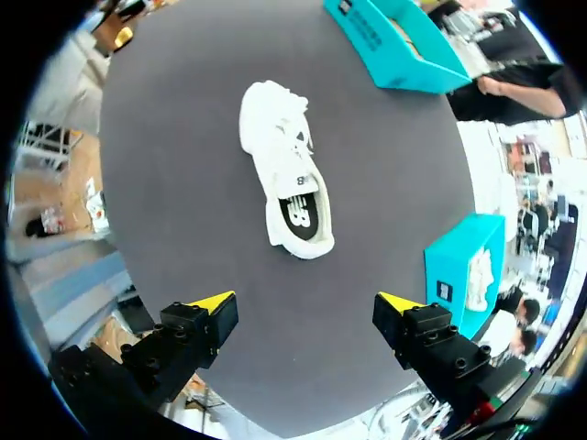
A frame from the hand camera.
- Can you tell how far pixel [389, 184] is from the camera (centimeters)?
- around 37.6 cm
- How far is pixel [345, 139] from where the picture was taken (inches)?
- around 13.4 in
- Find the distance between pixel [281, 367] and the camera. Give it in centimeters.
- around 36.1 cm
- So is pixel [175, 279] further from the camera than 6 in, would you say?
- yep
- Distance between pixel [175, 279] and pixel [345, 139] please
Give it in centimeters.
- around 41.5 cm
